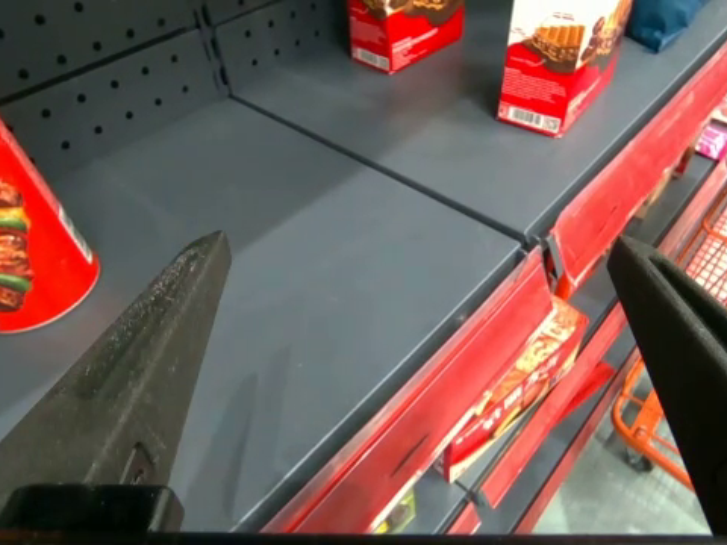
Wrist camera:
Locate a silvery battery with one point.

This photo doesn't show any silvery battery.

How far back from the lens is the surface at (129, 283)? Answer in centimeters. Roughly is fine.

27 centimetres

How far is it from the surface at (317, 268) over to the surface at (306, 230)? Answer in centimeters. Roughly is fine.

3 centimetres

